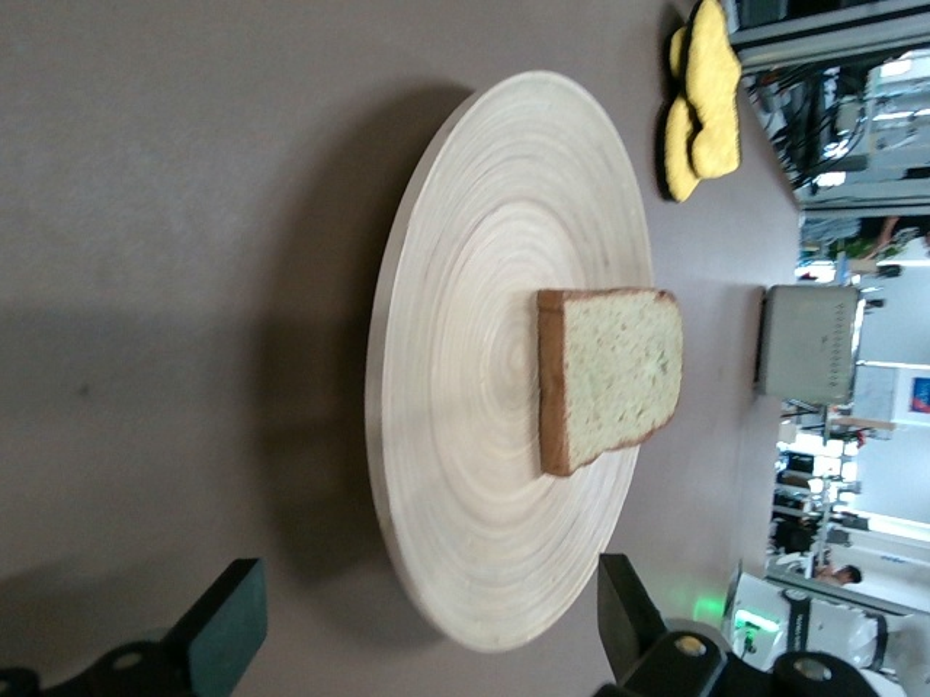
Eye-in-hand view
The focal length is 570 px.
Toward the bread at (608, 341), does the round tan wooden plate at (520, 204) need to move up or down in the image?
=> down
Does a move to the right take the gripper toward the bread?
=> yep
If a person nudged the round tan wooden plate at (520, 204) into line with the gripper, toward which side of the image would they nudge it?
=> left
